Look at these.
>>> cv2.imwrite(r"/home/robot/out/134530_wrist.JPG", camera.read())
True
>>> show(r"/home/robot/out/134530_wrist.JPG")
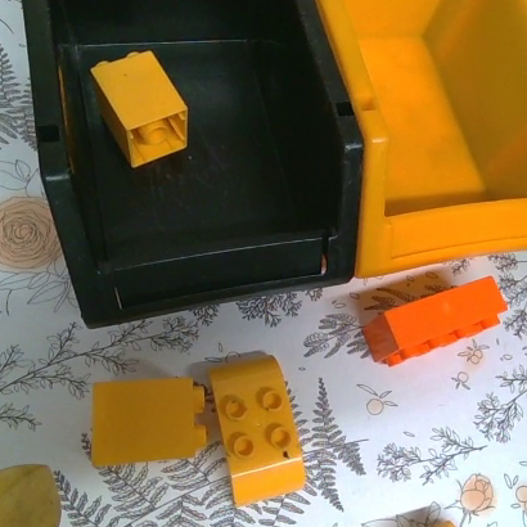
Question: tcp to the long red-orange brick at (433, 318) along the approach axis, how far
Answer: 13.9 cm

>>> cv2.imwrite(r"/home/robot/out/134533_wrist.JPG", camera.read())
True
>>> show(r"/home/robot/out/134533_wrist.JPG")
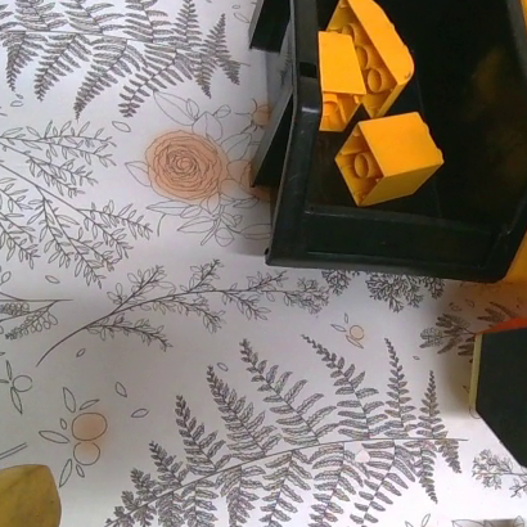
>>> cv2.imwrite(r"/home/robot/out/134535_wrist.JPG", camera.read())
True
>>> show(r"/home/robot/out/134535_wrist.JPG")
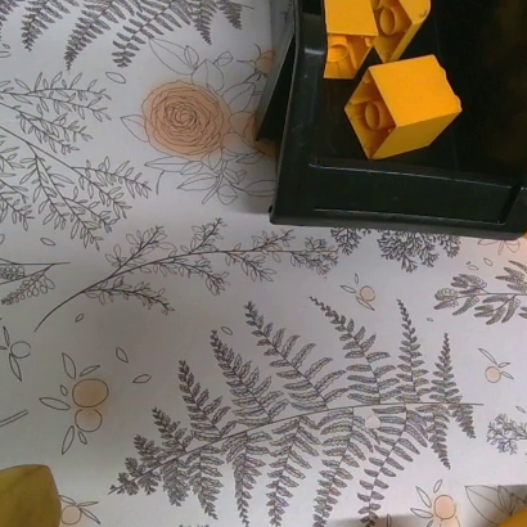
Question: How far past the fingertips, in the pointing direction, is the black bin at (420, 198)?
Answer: 13.8 cm

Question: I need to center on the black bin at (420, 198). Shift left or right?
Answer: Right

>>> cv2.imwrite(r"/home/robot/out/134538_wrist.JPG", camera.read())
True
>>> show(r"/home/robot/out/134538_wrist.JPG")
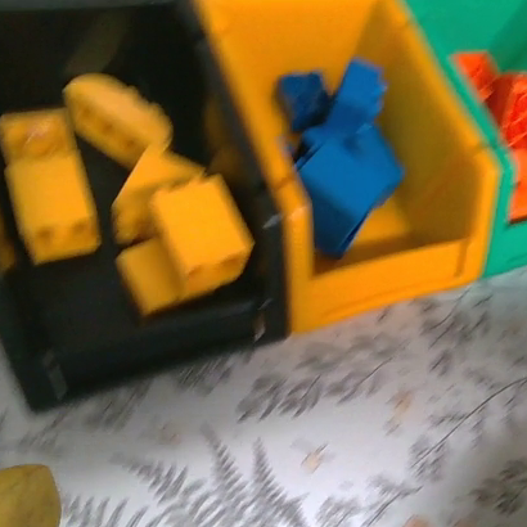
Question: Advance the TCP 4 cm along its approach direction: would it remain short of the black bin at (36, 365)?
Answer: Yep

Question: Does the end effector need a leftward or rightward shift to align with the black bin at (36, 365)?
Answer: Left

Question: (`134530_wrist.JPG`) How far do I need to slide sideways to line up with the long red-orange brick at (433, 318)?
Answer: Right 6.2 cm

